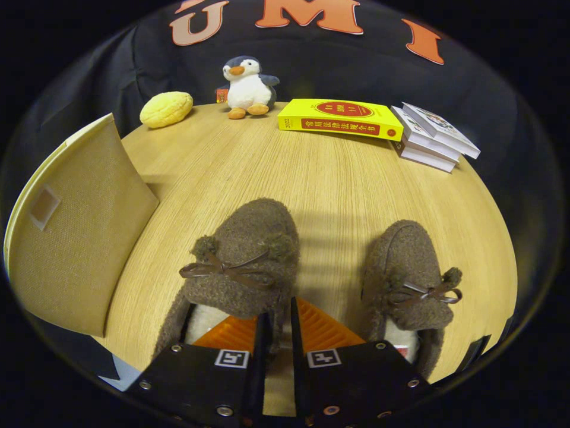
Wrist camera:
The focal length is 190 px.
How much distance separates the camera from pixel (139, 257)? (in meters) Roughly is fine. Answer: 0.20 m
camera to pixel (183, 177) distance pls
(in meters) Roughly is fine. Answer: 0.30 m
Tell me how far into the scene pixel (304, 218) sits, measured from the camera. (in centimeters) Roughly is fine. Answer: 25 cm
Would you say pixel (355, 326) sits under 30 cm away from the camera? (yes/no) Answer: yes
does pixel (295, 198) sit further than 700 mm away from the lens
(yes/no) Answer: no
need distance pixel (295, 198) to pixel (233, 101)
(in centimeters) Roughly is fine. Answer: 39 cm
